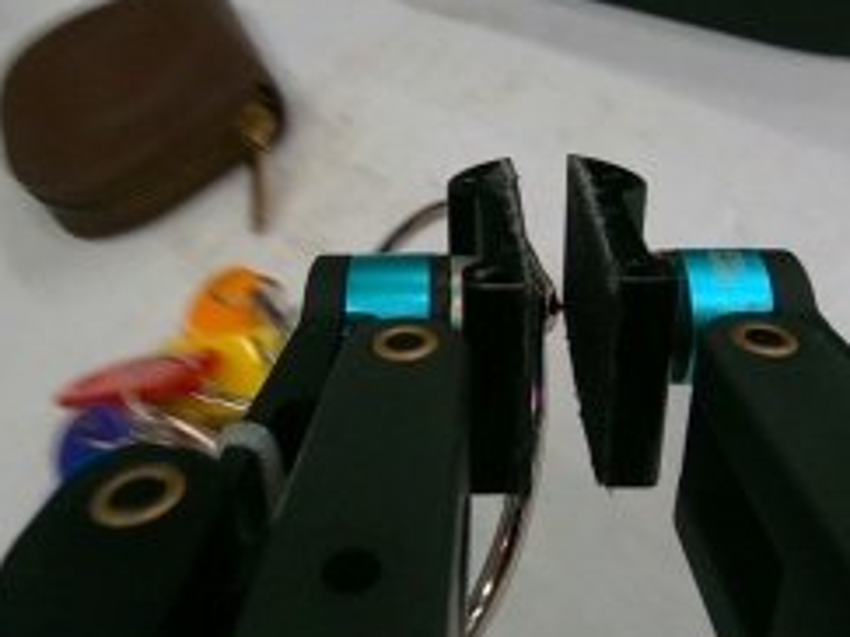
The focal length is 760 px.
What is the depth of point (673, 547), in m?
0.138
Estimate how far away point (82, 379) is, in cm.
20.0
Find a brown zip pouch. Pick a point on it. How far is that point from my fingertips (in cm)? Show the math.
Where the fingertips would meet: pixel (538, 309), depth ≈ 11.2 cm
Brown zip pouch: pixel (141, 103), depth ≈ 23.1 cm
Ahead = object depth - fingertip depth = 23.1 - 11.2 = 11.9 cm
Right of the fingertips ≈ -11.2 cm
Down from the fingertips ≈ -5.6 cm
Total distance = √(ahead² + right² + down²) = √(11.9² + (-11.2)² + (-5.6)²) = 17.3 cm
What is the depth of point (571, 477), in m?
0.151
